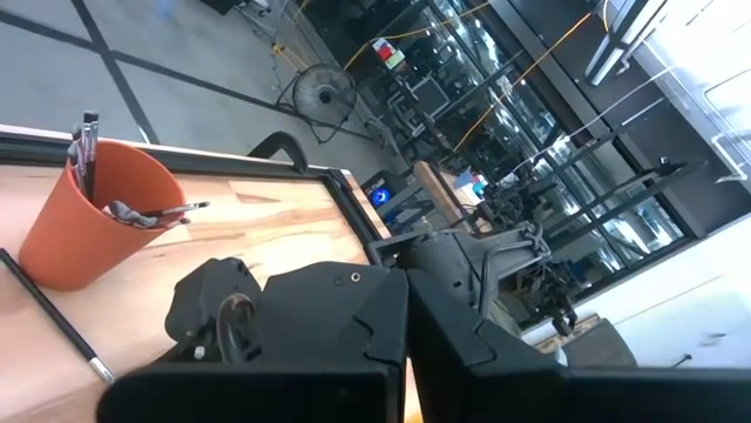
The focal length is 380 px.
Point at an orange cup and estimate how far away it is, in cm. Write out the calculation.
Location: (79, 242)
Edges: (63, 172), (123, 259)
Apparent size = √((123 - 63)² + (259 - 172)²) = 106 px
Real size ≈ 7.2 cm
Depth = focal length × real size / apparent size = 380 × 7.2 / 106 = 25.8 cm
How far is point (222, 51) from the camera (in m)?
2.99
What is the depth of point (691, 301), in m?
4.15
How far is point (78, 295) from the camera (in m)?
0.30
